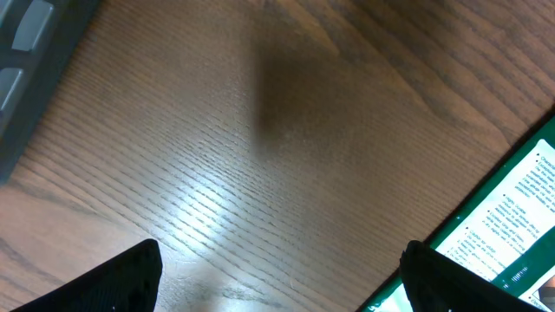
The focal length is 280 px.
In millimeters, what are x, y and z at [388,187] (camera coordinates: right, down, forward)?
(77, 22, 200)

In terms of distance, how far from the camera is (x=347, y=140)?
0.194 m

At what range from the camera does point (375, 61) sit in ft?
0.608

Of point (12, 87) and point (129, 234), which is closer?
point (12, 87)

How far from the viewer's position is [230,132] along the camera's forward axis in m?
0.191

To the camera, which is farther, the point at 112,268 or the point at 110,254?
the point at 110,254

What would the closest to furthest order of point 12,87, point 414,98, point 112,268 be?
point 112,268 < point 12,87 < point 414,98

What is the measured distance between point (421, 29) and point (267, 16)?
10.1cm

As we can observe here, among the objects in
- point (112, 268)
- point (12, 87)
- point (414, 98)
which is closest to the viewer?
point (112, 268)

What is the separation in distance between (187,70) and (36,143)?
11.6 centimetres

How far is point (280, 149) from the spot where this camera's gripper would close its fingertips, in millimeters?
106

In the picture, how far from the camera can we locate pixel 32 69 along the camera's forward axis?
14.6 centimetres

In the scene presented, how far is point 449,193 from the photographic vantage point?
20.1cm

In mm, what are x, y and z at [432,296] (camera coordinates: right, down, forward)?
(43, 39, 78)

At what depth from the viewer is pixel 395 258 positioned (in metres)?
0.209

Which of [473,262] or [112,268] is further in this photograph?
[473,262]

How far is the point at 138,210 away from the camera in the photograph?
0.654ft

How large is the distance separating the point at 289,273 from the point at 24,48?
206mm

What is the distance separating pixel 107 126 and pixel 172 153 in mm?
47

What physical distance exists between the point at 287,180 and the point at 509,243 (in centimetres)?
16.4

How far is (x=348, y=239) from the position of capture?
206 mm

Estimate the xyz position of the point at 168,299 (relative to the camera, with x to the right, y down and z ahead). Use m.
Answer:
(-0.084, 0.108, 0.212)

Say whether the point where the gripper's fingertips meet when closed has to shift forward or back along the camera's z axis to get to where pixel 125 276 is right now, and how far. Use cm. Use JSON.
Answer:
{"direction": "back", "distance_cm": 2.0}

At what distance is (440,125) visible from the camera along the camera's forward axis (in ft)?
0.634

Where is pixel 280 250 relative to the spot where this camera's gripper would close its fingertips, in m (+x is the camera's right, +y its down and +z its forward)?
(0.001, 0.035, 0.111)

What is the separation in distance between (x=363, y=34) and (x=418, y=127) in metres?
0.073

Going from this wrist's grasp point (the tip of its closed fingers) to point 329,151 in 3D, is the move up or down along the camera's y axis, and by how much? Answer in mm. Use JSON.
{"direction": "up", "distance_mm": 37}
